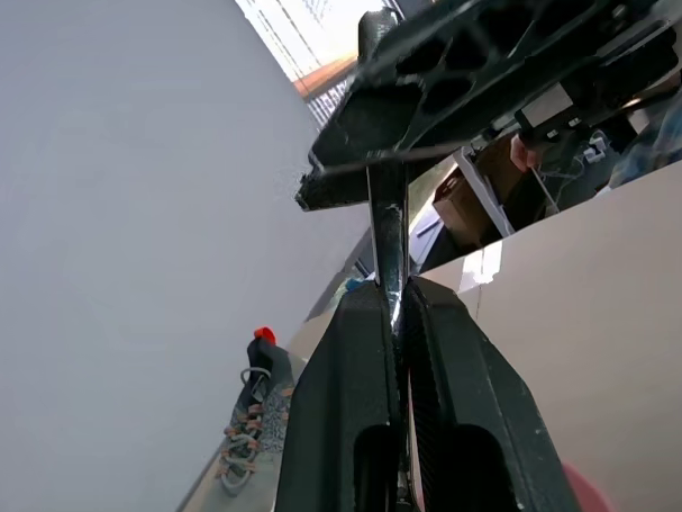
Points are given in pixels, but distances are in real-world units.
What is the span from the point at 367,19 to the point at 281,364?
1.461 ft

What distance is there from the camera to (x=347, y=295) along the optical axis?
3.32 inches

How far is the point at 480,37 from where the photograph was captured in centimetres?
8.6

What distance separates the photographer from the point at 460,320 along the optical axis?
0.248 feet

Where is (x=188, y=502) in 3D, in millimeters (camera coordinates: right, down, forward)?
(-178, 288, 518)

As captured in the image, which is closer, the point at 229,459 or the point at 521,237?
the point at 229,459

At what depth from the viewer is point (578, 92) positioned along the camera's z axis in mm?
131

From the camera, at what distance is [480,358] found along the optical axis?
6.8 cm

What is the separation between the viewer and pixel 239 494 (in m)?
0.41

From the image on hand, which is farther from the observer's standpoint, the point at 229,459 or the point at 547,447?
the point at 229,459

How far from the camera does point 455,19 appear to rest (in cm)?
8.5

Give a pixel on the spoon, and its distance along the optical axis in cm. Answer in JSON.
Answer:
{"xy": [388, 226], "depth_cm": 9.9}

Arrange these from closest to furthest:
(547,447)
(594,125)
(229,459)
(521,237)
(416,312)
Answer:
(547,447) → (416,312) → (594,125) → (229,459) → (521,237)

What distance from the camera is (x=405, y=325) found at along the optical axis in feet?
0.29

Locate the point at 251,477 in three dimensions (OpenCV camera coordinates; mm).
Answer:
(-86, 212, 423)

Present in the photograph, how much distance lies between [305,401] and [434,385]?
1.9 centimetres

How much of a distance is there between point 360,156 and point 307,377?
50 millimetres

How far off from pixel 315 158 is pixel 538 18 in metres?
0.05
